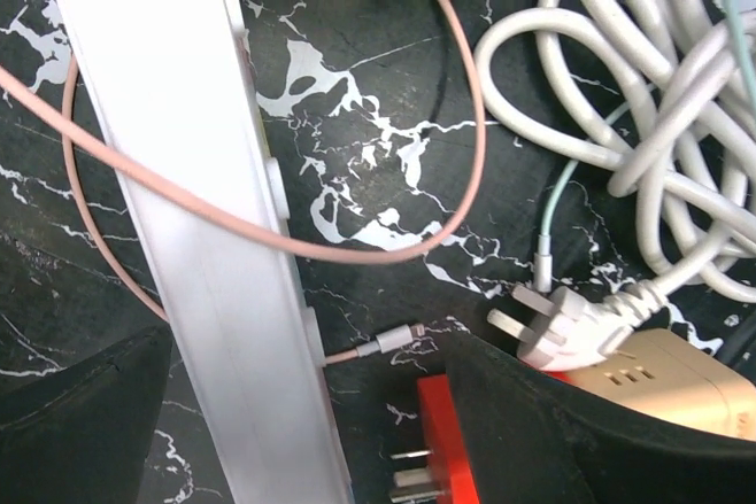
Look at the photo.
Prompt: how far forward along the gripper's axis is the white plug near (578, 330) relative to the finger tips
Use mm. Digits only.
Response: 24

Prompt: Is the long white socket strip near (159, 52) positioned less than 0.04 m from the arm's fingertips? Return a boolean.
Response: false

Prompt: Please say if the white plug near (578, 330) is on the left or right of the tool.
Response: right

